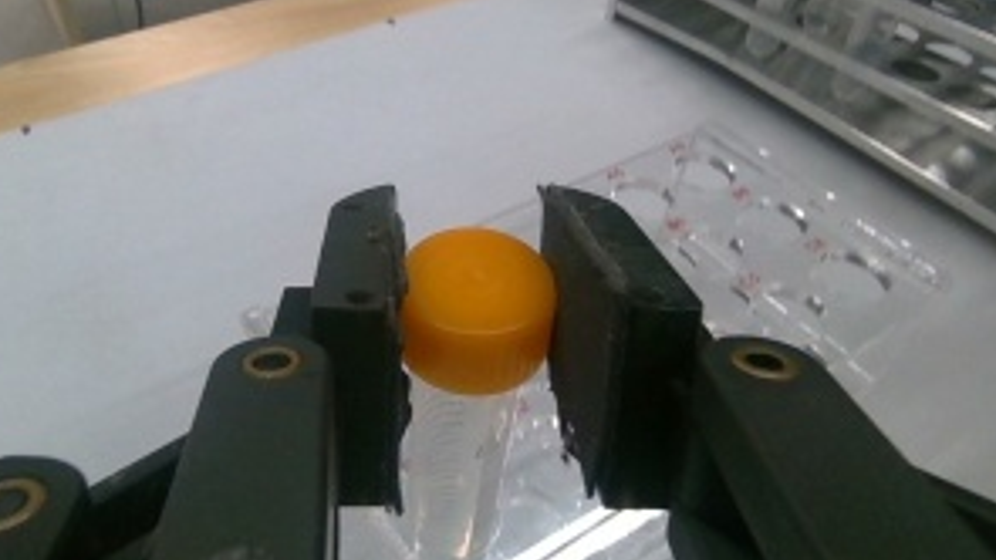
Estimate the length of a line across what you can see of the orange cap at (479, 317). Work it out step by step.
Actual size ≈ 2.1 cm
Endpoints: (479, 231), (479, 393)
Apparent size = 393 - 231 = 162 px
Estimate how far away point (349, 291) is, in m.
0.078
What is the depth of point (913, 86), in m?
0.291
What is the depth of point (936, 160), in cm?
29.3
